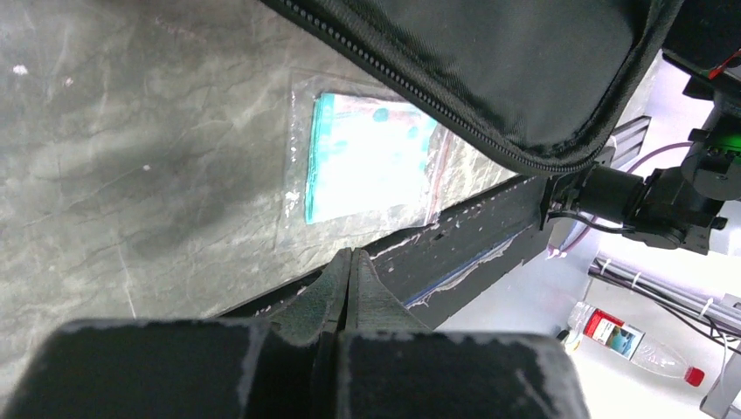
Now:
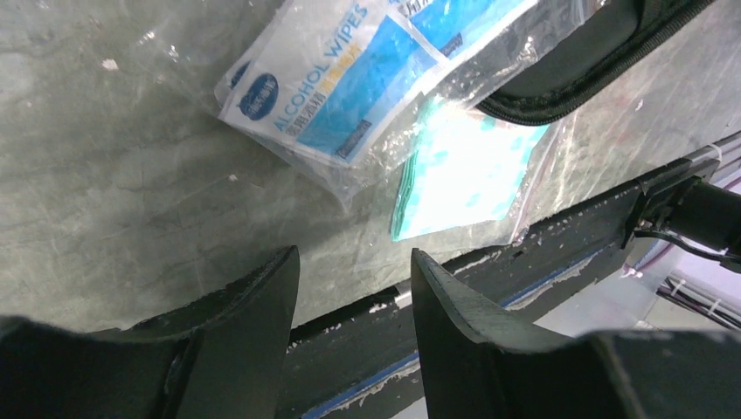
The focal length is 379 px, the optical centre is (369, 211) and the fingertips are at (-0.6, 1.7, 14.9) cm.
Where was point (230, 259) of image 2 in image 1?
[152, 244]
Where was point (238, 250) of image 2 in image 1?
[158, 234]
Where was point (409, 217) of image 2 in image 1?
[320, 201]
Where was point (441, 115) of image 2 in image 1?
[335, 109]
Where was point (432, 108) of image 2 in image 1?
[325, 105]
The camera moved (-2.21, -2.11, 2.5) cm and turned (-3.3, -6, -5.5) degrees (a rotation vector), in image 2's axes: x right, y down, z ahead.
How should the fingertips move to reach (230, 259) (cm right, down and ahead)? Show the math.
Match in image 1: (152, 244)
Lens distortion: small
With the camera's turn undone = (152, 244) rotated by (3.3, 6, 5.5) degrees = (201, 203)
Disparity in y = 203 − 259 = -56 px
Pixels from centre = 203 − 211 = -8 px
Depth = (focal length × move down − pixels from centre × move ahead) / disparity = (379 × (-2.11) − (-8) × 2.5) / (-56) = (-799.69 − (-20)) / (-56) = -779.69 / (-56) = 13.9 cm
Right of the camera = (x − centre x) × depth / focal length = (230 − 369) × 13.9 / 379 = -5.1 cm
Down from the camera = (y − centre y) × depth / focal length = (259 − 211) × 13.9 / 379 = 1.8 cm
Offset = (right, down, depth) − fingertips = (-5.1, 1.8, 13.9) − (-0.6, 1.7, 14.9) = (-4.5, 0.1, -1.0) cm
Between the fingers? maybe
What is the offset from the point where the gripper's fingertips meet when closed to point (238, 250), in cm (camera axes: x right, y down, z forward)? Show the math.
Match in image 1: (158, 234)
Lens distortion: small
With the camera's turn undone = (158, 234) rotated by (3.3, 6, 5.5) degrees = (207, 194)
Disparity in y = 194 − 250 = -56 px
Pixels from centre = 194 − 211 = -17 px
Depth = (focal length × move down − pixels from centre × move ahead) / disparity = (379 × (-2.11) − (-17) × 2.5) / (-56) = (-799.69 − (-42.5)) / (-56) = -757.19 / (-56) = 13.5 cm
Right of the camera = (x − centre x) × depth / focal length = (238 − 369) × 13.5 / 379 = -4.7 cm
Down from the camera = (y − centre y) × depth / focal length = (250 − 211) × 13.5 / 379 = 1.4 cm
Offset = (right, down, depth) − fingertips = (-4.7, 1.4, 13.5) − (-0.6, 1.7, 14.9) = (-4.1, -0.3, -1.4) cm
Between the fingers? maybe
